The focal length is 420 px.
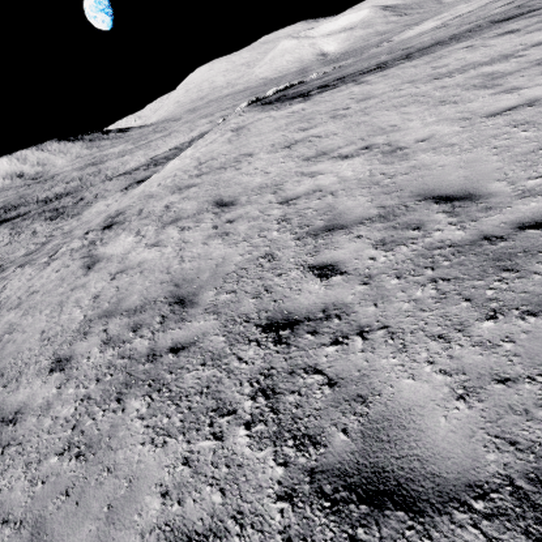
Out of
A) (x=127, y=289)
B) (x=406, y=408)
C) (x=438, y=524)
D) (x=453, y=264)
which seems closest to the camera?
(x=438, y=524)

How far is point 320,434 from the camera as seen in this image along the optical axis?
10.3ft

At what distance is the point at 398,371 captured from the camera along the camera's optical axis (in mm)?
3268

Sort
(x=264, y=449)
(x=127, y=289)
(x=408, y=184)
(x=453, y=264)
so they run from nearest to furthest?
(x=264, y=449), (x=453, y=264), (x=408, y=184), (x=127, y=289)

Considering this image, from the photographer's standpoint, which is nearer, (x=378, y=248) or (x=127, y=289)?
(x=378, y=248)

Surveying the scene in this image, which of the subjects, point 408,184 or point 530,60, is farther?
point 530,60

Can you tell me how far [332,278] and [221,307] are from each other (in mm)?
1571

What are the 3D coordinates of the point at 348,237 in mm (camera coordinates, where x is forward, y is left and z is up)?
(5755, -1071, 494)

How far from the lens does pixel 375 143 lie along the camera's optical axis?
343 inches

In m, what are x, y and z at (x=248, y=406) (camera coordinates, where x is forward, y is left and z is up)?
(3.73, 0.19, -1.14)

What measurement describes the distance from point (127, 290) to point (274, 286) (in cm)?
362

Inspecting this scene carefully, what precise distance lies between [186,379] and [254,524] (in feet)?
6.42

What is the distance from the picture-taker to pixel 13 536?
3.62 metres

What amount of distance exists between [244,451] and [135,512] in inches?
35.0

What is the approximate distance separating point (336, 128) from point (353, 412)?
927 cm

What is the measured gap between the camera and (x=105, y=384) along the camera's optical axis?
517cm

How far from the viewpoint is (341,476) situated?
9.11ft

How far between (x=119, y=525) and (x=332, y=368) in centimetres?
194

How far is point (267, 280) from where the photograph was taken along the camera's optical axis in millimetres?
5763

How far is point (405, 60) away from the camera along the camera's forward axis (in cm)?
1439

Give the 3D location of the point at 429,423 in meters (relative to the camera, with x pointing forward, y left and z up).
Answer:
(2.77, -1.01, -0.96)

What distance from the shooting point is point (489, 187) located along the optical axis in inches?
204

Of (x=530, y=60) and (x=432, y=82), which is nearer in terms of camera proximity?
(x=530, y=60)
